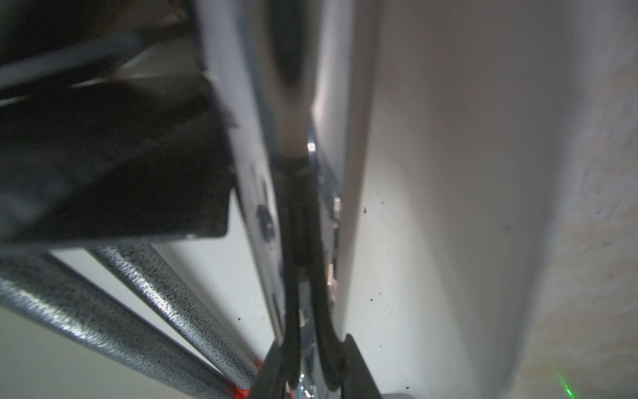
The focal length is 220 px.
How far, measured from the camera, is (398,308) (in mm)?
165

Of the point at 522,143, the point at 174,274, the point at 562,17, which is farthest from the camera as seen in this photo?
the point at 174,274

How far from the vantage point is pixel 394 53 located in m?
0.079

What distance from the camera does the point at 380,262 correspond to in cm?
14.0

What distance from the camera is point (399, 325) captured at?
6.95 inches

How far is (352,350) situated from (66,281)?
0.126 m

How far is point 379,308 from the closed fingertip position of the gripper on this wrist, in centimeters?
8.7

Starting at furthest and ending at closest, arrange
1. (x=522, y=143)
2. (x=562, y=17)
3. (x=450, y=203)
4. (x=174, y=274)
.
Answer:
(x=174, y=274) → (x=450, y=203) → (x=522, y=143) → (x=562, y=17)

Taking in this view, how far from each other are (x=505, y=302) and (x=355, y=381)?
140mm

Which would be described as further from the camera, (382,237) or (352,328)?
(352,328)

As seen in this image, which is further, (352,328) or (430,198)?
(352,328)

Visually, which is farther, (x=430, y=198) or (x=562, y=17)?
(x=430, y=198)

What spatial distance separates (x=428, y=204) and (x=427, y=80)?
0.055 m

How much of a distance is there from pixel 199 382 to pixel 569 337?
27.5 centimetres

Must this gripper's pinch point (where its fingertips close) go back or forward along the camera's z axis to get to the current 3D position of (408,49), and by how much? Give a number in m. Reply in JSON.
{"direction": "back", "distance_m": 0.017}

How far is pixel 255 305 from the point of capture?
179 millimetres

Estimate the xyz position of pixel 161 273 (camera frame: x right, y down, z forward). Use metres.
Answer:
(-0.093, 0.035, 0.135)

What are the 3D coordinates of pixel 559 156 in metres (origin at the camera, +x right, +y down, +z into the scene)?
(0.101, -0.021, 0.092)

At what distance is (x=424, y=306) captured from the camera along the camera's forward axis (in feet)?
0.523

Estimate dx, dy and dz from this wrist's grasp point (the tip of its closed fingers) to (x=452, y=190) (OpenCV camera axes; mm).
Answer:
(66, -59, 13)

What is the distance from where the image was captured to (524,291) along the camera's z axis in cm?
14.1

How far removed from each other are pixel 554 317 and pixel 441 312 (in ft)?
0.235

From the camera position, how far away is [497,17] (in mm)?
70

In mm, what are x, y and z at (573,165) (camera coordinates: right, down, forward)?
(109, -18, 94)

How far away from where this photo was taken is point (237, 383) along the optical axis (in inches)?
7.84

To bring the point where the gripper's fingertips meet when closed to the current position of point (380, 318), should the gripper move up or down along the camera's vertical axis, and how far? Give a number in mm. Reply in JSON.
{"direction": "down", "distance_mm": 28}
